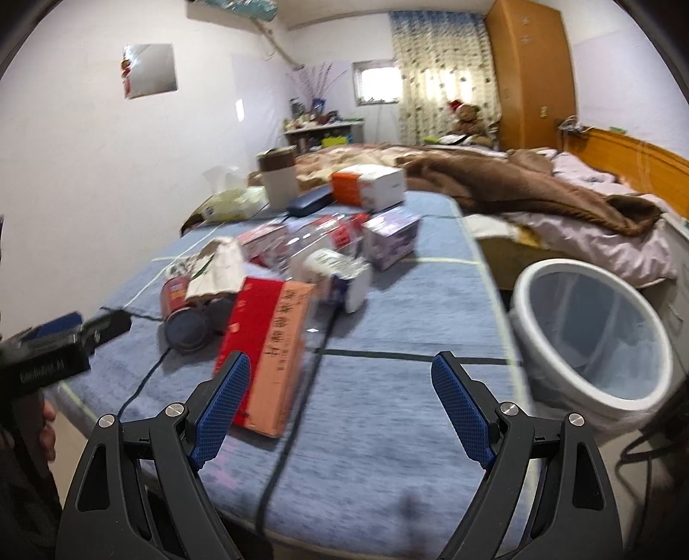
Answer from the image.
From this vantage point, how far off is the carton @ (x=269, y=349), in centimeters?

17.0 cm

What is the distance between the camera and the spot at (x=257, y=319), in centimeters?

18.2 cm

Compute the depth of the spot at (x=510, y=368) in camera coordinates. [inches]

6.6 in

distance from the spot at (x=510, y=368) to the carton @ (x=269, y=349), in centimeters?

18.2 cm

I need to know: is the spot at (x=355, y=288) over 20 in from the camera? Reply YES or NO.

NO

